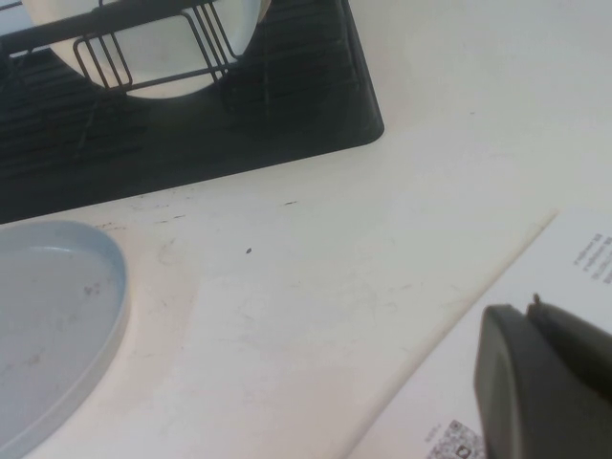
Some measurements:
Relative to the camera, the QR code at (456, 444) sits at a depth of 22.7 cm.
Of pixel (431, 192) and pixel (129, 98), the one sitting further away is pixel (129, 98).
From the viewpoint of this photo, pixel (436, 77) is 45.1 cm away.
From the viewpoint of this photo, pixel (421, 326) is 28.3 cm away.
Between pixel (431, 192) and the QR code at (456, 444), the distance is 17.1 cm.
